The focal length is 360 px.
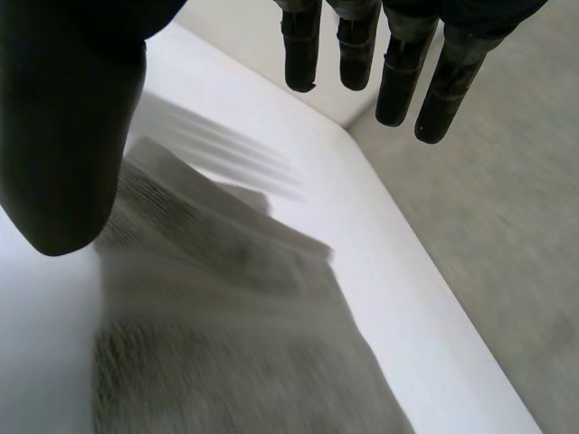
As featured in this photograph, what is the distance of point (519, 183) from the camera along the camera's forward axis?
60.4 cm

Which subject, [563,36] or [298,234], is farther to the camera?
[563,36]

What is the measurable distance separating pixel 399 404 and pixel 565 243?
418mm

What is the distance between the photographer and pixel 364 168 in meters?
0.759

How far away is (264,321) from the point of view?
269 millimetres

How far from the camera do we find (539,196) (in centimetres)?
58.0

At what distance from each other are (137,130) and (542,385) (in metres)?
0.645

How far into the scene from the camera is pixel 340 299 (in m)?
0.360

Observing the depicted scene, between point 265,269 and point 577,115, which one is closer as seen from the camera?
point 265,269

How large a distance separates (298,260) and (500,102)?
1.803ft

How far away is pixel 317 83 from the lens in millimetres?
765

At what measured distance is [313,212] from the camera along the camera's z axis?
44.3 centimetres

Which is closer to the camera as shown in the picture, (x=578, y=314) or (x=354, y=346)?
(x=354, y=346)

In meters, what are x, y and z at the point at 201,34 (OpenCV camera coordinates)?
(-0.138, -0.292, 0.576)

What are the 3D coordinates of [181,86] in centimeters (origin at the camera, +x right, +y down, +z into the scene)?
(-12.3, -14.9, 41.5)

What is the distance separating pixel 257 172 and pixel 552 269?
48.7 centimetres

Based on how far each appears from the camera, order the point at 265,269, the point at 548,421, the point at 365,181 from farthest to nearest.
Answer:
the point at 365,181, the point at 548,421, the point at 265,269

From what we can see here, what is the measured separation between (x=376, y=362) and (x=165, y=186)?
24.8cm

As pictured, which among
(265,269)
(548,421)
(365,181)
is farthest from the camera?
(365,181)

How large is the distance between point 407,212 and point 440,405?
0.434 m

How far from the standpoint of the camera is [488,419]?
0.415 meters

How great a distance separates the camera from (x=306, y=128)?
2.139 ft

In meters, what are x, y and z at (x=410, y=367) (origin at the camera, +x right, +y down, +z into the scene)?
(0.129, 0.160, 0.369)
